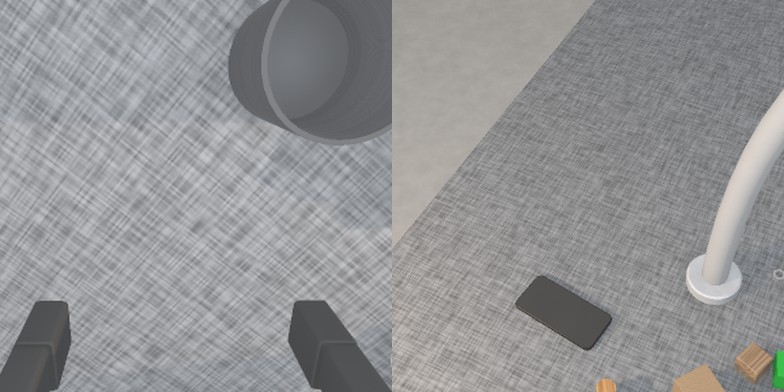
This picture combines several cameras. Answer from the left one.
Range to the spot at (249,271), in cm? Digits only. 32.5
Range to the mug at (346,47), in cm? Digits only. 26.6
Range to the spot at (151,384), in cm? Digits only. 35.9
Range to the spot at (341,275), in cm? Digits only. 33.3
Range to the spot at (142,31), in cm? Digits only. 25.2
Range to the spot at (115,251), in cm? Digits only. 30.7
